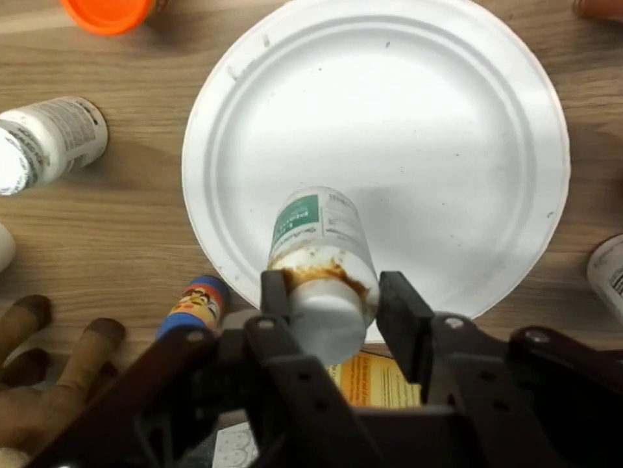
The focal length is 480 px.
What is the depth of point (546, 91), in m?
0.238
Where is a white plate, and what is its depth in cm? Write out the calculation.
Pixel: (381, 99)
Opposite edges: (184, 142), (569, 164)
Apparent span = sqrt((569 - 184)^2 + (164 - 142)^2) = 386 px
Actual span: about 21.2 cm
Depth = focal length * actual span / apparent span = 480 * 21.2 / 386 = 26.4 cm
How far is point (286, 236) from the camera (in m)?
0.188
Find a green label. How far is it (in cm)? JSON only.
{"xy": [300, 213], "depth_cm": 19.9}
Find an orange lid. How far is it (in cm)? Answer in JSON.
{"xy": [110, 20], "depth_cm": 24.2}
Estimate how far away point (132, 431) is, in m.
0.087
